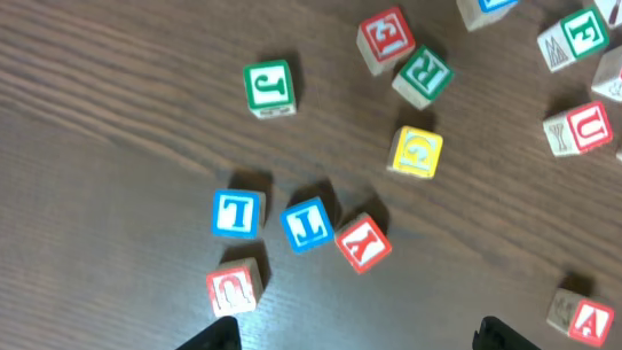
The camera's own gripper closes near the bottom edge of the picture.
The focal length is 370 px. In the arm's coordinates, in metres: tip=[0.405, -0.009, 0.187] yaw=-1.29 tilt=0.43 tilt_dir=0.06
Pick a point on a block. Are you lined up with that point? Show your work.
Block: at (387, 44)
Going straight down, the gripper lands at: (330, 245)
Offset right in the image ≈ 0.038 m
Offset up in the image ≈ 0.138 m
Image right, in the arm's axes = (cos(yaw), sin(yaw)) = (cos(-1.29), sin(-1.29)) = (0.277, -0.961)
Image up, in the arm's axes = (-sin(yaw), cos(yaw)) = (0.961, 0.277)
Move = offset right × image right + offset up × image up = 0.038 × (0.277, -0.961) + 0.138 × (0.961, 0.277) = (0.143, 0.002) m
Goal = tip + move = (0.405, -0.009) + (0.143, 0.002) = (0.548, -0.007) m
Distance to move = √(0.143² + 0.002²) = 0.143 m
Lined up (within 0.02 m)? 0.143 ≥ 0.02, so no
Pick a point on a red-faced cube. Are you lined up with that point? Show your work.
Red-faced cube: at (361, 241)
Going straight down, the gripper lands at: (330, 245)
Offset right in the image ≈ 0.022 m
Offset up in the image ≈ 0.003 m
Image right, in the arm's axes = (cos(yaw), sin(yaw)) = (cos(-1.29), sin(-1.29)) = (0.277, -0.961)
Image up, in the arm's axes = (-sin(yaw), cos(yaw)) = (0.961, 0.277)
Move = offset right × image right + offset up × image up = 0.022 × (0.277, -0.961) + 0.003 × (0.961, 0.277) = (0.009, -0.020) m
Goal = tip + move = (0.405, -0.009) + (0.009, -0.020) = (0.414, -0.029) m
Distance to move = √(0.009² + (-0.020)²) = 0.022 m
Lined up (within 0.02 m)? 0.022 ≥ 0.02, so no
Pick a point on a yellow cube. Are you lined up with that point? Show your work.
Yellow cube: at (417, 144)
Going straight down, the gripper lands at: (330, 245)
Offset right in the image ≈ 0.060 m
Offset up in the image ≈ 0.071 m
Image right, in the arm's axes = (cos(yaw), sin(yaw)) = (cos(-1.29), sin(-1.29)) = (0.277, -0.961)
Image up, in the arm's axes = (-sin(yaw), cos(yaw)) = (0.961, 0.277)
Move = offset right × image right + offset up × image up = 0.060 × (0.277, -0.961) + 0.071 × (0.961, 0.277) = (0.085, -0.038) m
Goal = tip + move = (0.405, -0.009) + (0.085, -0.038) = (0.490, -0.047) m
Distance to move = √(0.085² + (-0.038)²) = 0.093 m
Lined up (within 0.02 m)? 0.093 ≥ 0.02, so no
